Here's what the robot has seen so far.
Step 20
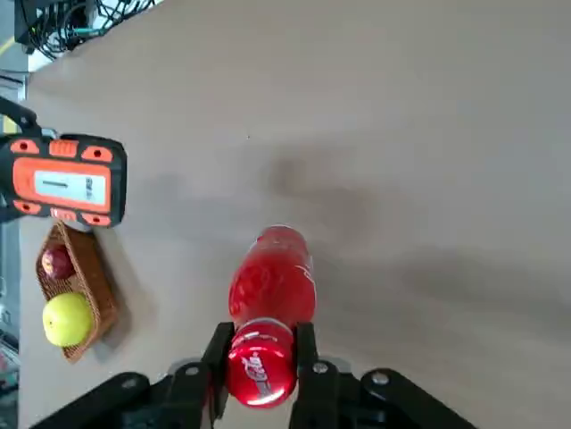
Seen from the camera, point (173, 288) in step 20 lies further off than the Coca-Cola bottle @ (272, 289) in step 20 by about 18.4 in.
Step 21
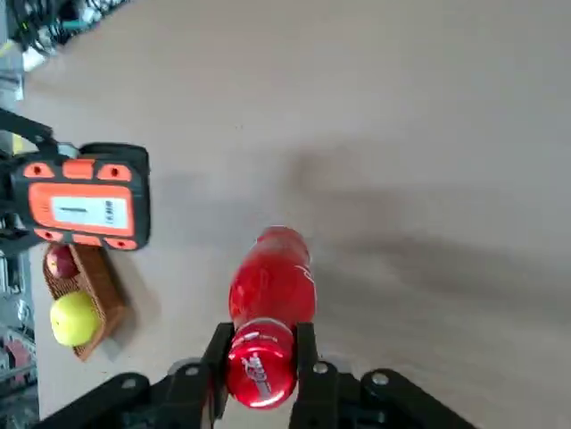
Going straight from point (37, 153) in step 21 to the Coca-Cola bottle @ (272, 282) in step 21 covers 7.8 in.
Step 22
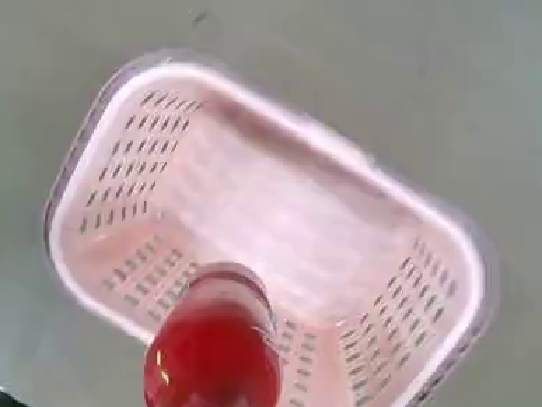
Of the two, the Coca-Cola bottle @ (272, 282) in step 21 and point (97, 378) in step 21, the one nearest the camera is the Coca-Cola bottle @ (272, 282) in step 21.
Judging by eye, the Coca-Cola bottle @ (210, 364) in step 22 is 6.5 in from the camera.
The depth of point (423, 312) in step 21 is 14.7 in.
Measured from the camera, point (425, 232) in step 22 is 18.7 in away.
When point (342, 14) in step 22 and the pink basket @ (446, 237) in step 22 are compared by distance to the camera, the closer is the pink basket @ (446, 237) in step 22.
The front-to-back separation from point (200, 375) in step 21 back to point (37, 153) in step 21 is 5.4 in.
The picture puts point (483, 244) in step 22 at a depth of 20.5 in.
